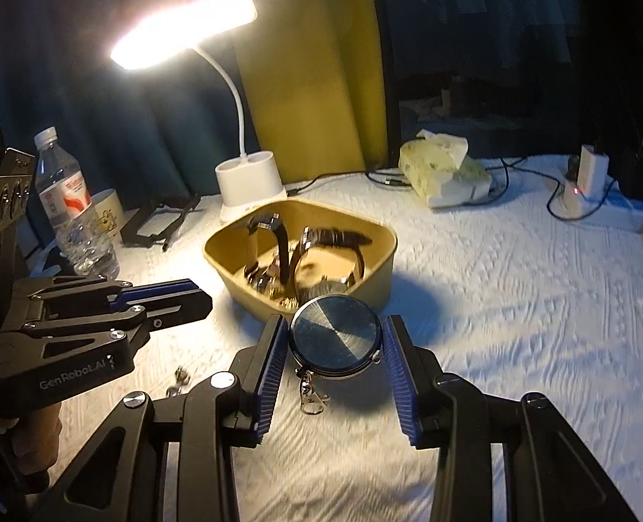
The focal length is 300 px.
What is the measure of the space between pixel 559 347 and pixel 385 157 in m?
0.412

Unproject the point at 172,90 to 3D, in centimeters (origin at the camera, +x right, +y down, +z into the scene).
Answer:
(-25.4, -28.1, 40.3)

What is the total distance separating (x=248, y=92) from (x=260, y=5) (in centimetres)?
14.6

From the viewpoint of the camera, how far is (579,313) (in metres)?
0.178

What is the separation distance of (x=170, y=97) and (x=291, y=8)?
0.251m

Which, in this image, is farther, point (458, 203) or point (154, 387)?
point (458, 203)

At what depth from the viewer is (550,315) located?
18.7 cm

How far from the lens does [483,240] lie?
0.935 ft

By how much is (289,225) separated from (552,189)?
379 millimetres

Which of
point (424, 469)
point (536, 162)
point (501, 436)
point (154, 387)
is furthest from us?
point (536, 162)

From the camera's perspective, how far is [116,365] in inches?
3.96

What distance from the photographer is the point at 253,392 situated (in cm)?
7.7

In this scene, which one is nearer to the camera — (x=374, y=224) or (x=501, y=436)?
(x=501, y=436)

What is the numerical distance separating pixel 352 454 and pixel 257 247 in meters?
0.231

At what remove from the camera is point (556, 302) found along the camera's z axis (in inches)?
7.69

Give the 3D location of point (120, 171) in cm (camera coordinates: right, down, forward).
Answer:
(-41.8, -17.9, 50.3)

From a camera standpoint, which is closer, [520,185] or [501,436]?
[501,436]

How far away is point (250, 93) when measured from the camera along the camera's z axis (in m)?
0.414

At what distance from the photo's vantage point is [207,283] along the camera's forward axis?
0.316 metres

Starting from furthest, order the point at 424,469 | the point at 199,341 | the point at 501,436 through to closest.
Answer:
the point at 199,341
the point at 424,469
the point at 501,436

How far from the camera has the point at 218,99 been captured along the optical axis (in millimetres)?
433

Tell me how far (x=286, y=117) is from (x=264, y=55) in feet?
0.351

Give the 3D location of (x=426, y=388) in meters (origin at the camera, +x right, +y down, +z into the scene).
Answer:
(0.029, 0.036, 0.075)
